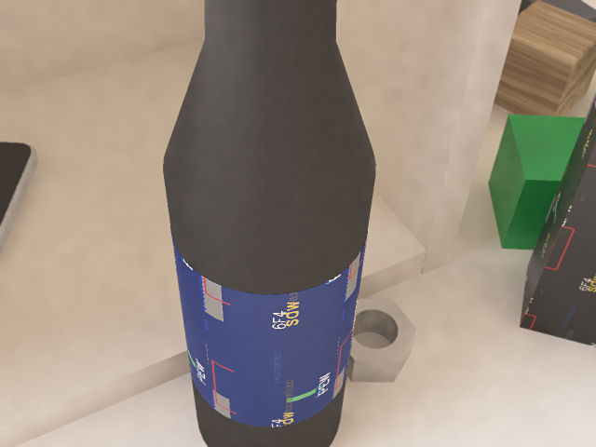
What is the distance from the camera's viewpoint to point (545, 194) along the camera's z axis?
34.8cm

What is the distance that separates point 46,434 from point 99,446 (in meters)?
0.023

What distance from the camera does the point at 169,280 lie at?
0.335 meters

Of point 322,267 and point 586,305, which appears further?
point 586,305

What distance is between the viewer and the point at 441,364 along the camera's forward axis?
32.8 centimetres

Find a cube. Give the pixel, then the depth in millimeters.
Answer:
(547, 61), 417 millimeters

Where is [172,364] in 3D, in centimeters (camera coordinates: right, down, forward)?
(-5.2, 5.9, 31.2)

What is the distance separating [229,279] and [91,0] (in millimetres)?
269

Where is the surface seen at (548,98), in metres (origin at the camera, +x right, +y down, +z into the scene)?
(0.144, -0.072, 0.430)

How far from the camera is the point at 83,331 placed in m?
0.315

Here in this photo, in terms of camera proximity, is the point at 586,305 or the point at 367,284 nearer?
the point at 586,305

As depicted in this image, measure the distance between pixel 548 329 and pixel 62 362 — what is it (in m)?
0.212

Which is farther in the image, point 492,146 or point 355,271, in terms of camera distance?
point 492,146

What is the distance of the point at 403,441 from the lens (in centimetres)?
30.3

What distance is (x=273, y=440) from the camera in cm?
26.9

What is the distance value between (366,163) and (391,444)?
0.147 metres

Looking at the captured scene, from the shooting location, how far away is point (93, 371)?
0.302 meters

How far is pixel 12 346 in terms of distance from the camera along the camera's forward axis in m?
0.308
